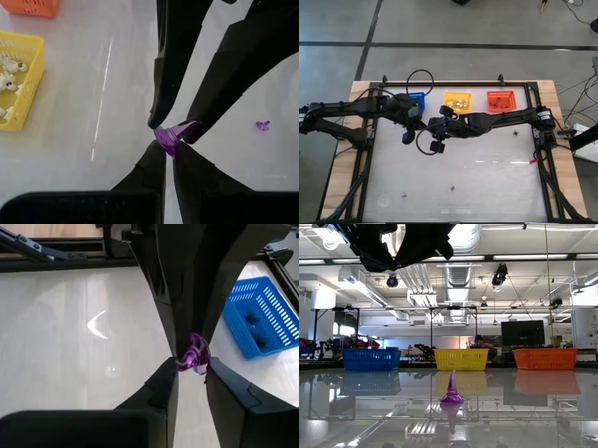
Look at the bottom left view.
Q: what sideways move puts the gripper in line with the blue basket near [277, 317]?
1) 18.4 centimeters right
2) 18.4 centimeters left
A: 1
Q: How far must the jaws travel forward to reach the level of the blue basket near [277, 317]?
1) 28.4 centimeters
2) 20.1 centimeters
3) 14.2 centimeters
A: 1
